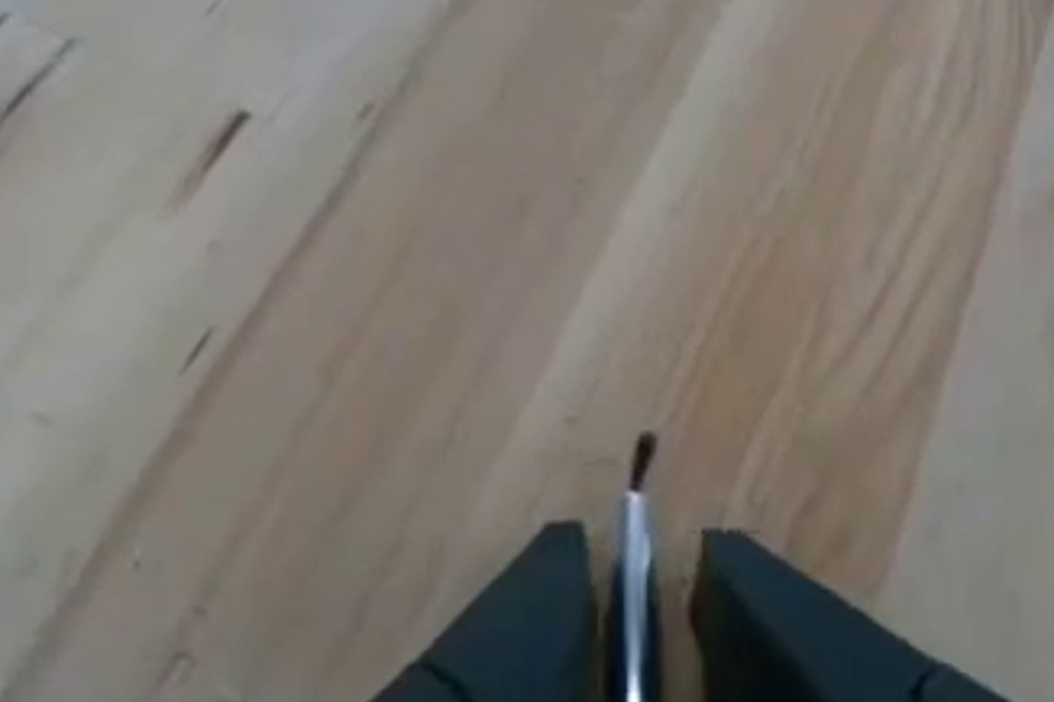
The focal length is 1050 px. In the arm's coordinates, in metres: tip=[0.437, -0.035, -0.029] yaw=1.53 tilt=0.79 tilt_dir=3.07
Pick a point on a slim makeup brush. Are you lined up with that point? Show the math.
Slim makeup brush: pixel (638, 603)
Where the gripper would land, going straight down: (650, 584)
Error right in the image ≈ -0.005 m
Error up in the image ≈ -0.008 m
Image right, in the arm's axes = (cos(yaw), sin(yaw)) = (cos(1.53), sin(1.53)) = (0.041, 0.999)
Image up, in the arm's axes = (-sin(yaw), cos(yaw)) = (-0.999, 0.041)
Move = error right × image right + error up × image up = -0.005 × (0.041, 0.999) + (-0.008) × (-0.999, 0.041) = (0.008, -0.005) m
Goal = tip + move = (0.437, -0.035) + (0.008, -0.005) = (0.445, -0.040) m
Distance to move = √(0.008² + (-0.005)²) = 0.009 m
Lined up (within 0.02 m)? 0.009 < 0.02, so yes
